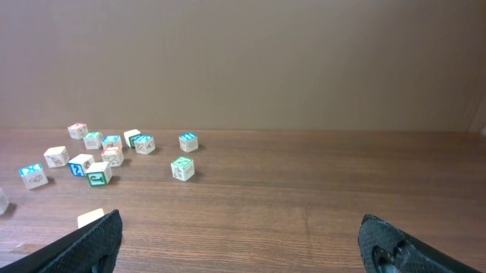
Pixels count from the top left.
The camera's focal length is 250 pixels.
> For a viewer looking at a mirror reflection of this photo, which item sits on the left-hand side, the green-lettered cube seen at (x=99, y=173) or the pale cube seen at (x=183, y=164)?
the pale cube
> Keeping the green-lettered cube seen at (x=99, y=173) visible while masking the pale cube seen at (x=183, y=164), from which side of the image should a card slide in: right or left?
right
